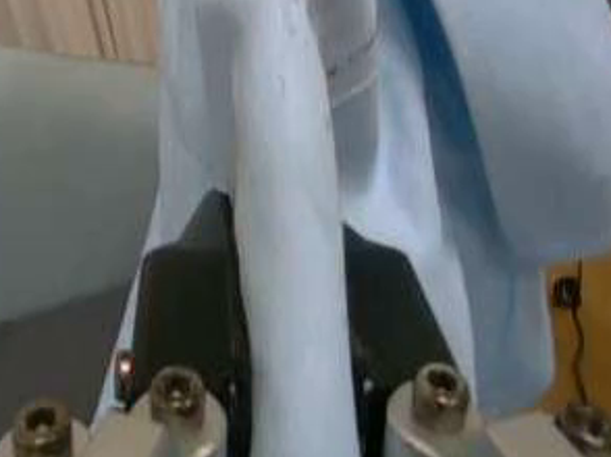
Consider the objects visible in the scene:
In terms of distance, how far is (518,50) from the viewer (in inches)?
6.65

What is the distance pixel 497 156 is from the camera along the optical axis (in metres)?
0.178

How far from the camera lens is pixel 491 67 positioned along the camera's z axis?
6.66 inches

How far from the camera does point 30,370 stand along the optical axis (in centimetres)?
77.0

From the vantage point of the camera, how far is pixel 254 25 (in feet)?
0.411
